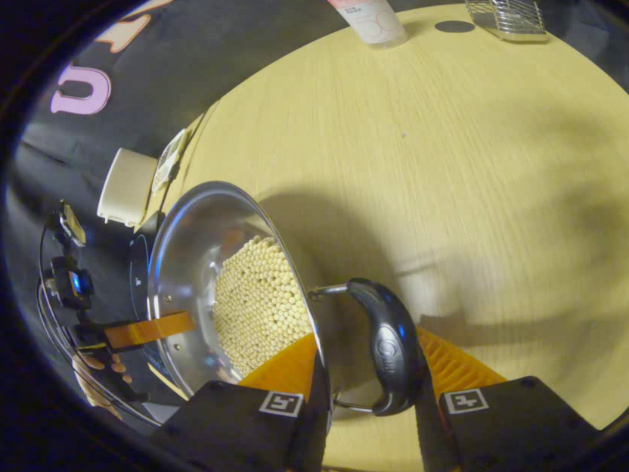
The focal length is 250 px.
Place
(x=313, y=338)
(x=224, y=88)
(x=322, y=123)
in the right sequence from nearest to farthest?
(x=313, y=338), (x=322, y=123), (x=224, y=88)

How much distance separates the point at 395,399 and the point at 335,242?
5.60 inches

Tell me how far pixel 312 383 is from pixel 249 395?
0.096ft

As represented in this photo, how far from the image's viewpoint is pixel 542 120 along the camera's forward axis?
0.105 meters

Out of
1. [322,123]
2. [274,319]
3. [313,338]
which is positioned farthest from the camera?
[322,123]

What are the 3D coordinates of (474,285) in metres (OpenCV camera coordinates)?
(0.102, 0.038, 0.129)

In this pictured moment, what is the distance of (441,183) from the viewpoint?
0.507 ft

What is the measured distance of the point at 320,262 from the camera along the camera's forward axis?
0.204 m

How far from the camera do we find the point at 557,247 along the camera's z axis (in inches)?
3.79

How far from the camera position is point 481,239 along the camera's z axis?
131 millimetres

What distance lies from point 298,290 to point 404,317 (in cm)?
12.1

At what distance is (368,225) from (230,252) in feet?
0.521

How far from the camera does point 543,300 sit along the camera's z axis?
97 mm

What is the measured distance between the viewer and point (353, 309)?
0.560 ft

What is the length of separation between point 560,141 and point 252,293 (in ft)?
1.032

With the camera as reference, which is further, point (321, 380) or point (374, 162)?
point (374, 162)

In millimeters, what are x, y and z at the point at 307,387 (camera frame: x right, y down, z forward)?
(-7, 71, 83)

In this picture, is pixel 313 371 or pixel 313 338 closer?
pixel 313 371

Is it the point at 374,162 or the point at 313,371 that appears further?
the point at 374,162

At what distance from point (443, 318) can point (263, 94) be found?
432 mm

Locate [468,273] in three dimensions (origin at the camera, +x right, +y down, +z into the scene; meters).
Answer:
(0.099, 0.029, 0.133)

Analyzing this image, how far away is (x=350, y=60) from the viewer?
24.5cm

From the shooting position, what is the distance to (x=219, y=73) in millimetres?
381
